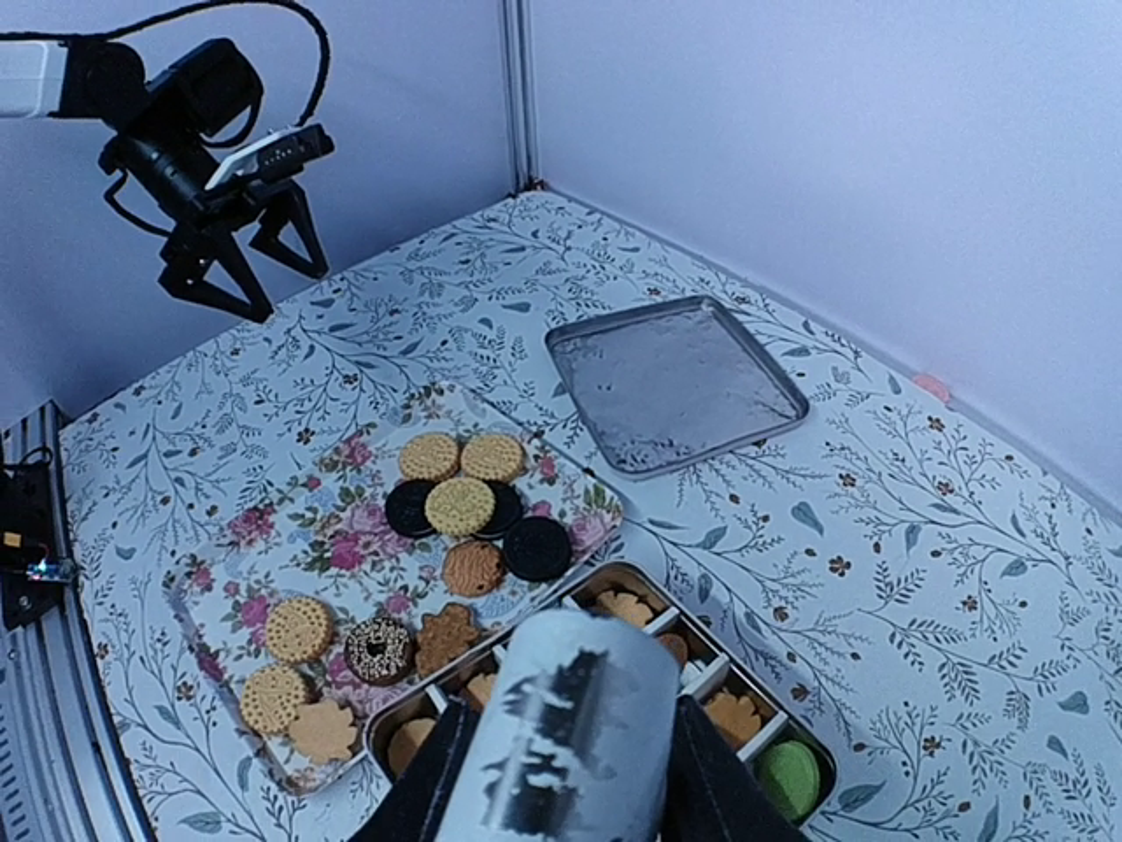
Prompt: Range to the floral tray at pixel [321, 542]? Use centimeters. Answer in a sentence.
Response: The z-distance from the camera to the floral tray at pixel [321, 542] is 40.5 centimeters.

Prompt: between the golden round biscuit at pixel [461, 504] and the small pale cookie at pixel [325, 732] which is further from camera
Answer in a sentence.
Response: Depth comparison of the golden round biscuit at pixel [461, 504] and the small pale cookie at pixel [325, 732]: the farther is the golden round biscuit.

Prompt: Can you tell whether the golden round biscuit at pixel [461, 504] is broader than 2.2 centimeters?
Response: yes

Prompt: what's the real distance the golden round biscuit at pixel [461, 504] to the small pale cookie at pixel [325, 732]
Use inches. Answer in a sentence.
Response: The distance from the golden round biscuit at pixel [461, 504] to the small pale cookie at pixel [325, 732] is 6.9 inches.

